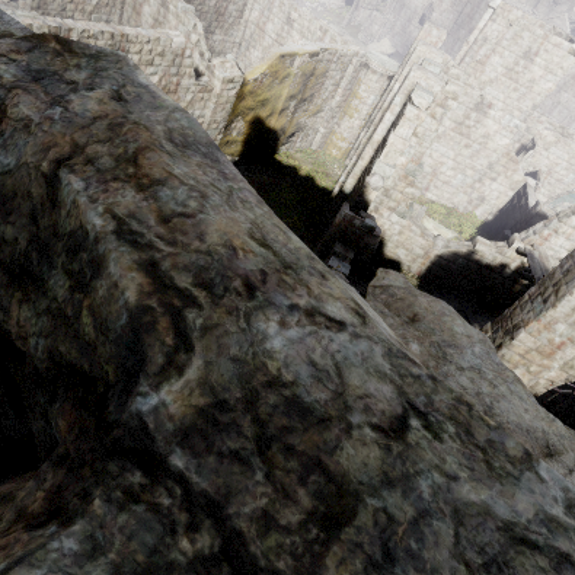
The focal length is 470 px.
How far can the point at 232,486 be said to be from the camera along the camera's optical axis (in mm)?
1115

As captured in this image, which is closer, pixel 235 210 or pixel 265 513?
pixel 265 513

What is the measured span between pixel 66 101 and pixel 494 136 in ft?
99.1

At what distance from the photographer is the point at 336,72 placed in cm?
2702

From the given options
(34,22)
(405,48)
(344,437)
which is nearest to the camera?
(344,437)

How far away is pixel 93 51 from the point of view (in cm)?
212

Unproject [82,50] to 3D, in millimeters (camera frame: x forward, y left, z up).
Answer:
(2111, 984, 1134)

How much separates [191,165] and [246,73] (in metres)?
23.4

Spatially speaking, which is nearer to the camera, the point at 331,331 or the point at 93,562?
the point at 93,562

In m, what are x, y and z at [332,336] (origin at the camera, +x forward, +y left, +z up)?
(1.48, -0.13, -0.15)

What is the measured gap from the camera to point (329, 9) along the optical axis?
235 feet

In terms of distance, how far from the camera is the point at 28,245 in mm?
1602

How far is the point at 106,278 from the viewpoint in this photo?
4.47 ft

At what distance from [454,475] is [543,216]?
1059 inches

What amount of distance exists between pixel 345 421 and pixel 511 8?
132 feet

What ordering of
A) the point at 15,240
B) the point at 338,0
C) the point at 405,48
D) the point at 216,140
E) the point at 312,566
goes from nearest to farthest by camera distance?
1. the point at 312,566
2. the point at 15,240
3. the point at 216,140
4. the point at 405,48
5. the point at 338,0

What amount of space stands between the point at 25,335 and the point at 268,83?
80.1 feet

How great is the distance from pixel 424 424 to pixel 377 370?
0.65 feet

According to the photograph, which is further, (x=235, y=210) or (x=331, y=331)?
(x=235, y=210)

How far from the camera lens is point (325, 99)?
2816 cm

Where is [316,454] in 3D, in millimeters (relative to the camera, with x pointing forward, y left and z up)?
(1230, -69, -434)

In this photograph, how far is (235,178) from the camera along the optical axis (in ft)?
5.90

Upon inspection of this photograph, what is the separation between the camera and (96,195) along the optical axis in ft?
4.99
